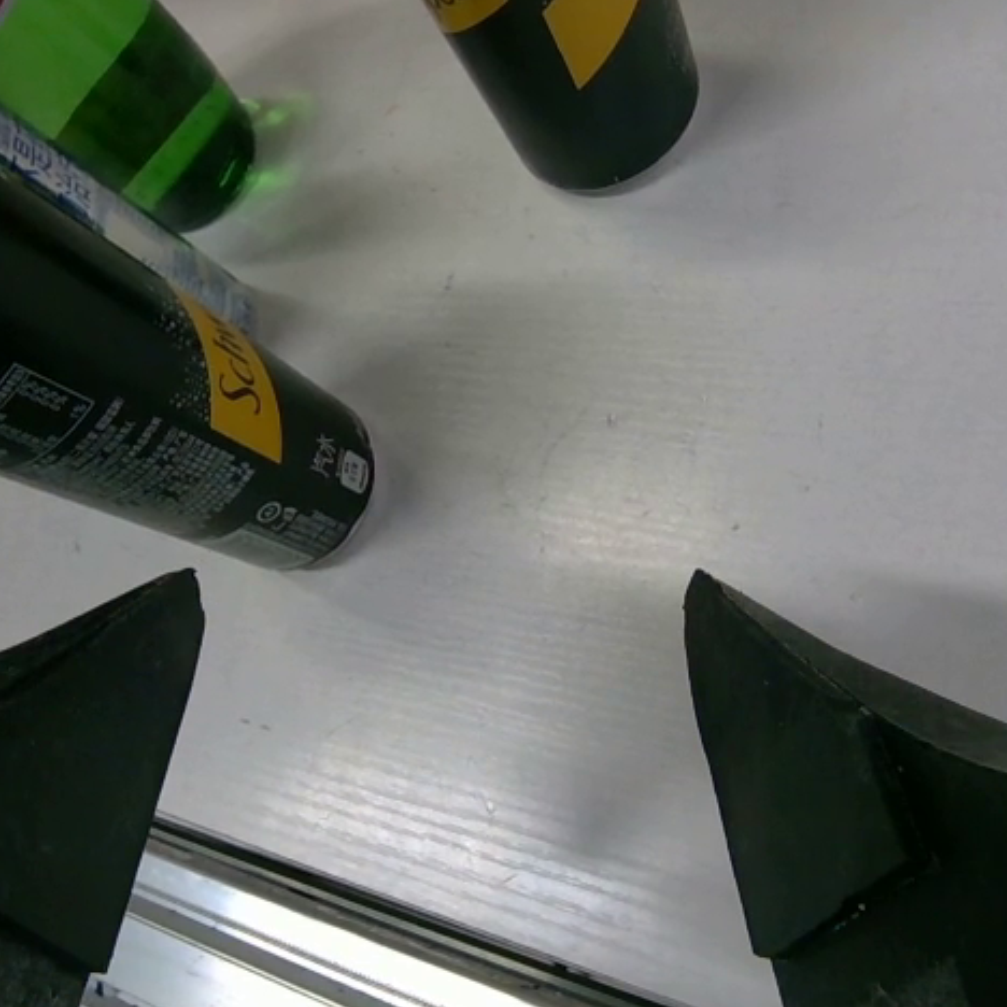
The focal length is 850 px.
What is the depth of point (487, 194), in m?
0.273
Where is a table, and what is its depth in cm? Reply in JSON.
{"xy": [440, 610], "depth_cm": 24.0}
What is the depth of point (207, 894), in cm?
24.6
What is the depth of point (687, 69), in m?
0.230
